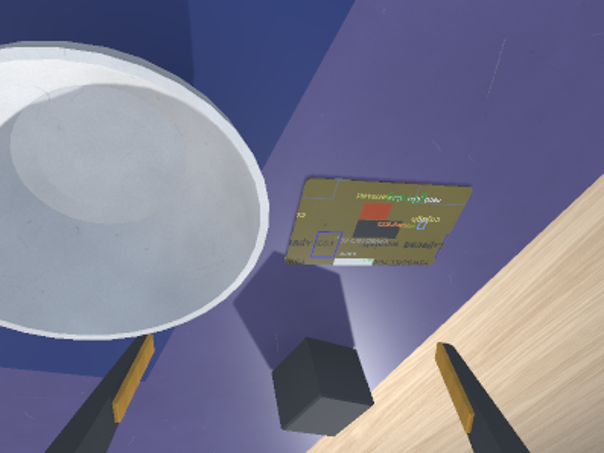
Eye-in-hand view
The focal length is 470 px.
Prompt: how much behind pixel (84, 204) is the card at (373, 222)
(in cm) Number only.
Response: 4.8

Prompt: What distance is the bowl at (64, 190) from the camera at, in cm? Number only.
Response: 18.1

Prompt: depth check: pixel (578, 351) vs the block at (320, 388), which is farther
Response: pixel (578, 351)

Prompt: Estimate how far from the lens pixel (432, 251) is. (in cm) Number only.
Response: 25.8

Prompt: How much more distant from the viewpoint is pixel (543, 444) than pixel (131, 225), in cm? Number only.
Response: 226.9

